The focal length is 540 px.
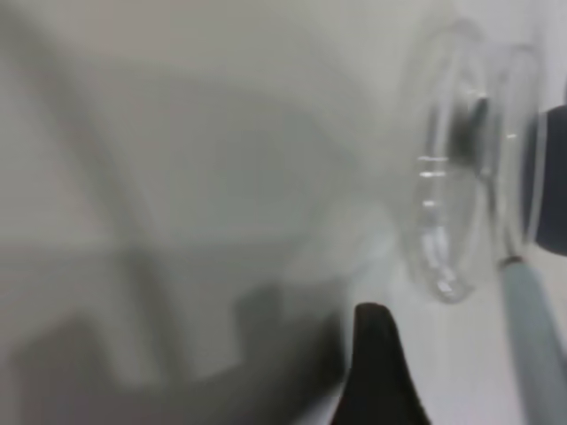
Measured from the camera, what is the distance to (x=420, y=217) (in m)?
0.178

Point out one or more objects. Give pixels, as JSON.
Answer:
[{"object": "lid", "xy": [447, 221]}]

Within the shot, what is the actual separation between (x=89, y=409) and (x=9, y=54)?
48mm

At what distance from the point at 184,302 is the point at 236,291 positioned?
1.4cm

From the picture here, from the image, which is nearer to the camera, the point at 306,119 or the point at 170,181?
the point at 170,181

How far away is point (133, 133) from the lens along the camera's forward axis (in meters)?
0.078

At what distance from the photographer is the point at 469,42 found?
21.0cm

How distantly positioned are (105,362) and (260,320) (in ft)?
0.121

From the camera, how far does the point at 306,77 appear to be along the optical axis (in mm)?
116

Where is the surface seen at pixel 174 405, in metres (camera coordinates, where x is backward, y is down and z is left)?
(-0.090, 0.031, 0.019)

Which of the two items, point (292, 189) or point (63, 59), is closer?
point (63, 59)

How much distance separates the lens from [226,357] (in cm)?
10.0

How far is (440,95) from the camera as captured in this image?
18.7cm

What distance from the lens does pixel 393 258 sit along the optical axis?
16.3 centimetres

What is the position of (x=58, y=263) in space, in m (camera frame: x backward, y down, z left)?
(-0.070, 0.006, 0.030)

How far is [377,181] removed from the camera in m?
0.150

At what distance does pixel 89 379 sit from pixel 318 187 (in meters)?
0.066

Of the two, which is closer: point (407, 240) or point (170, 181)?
point (170, 181)
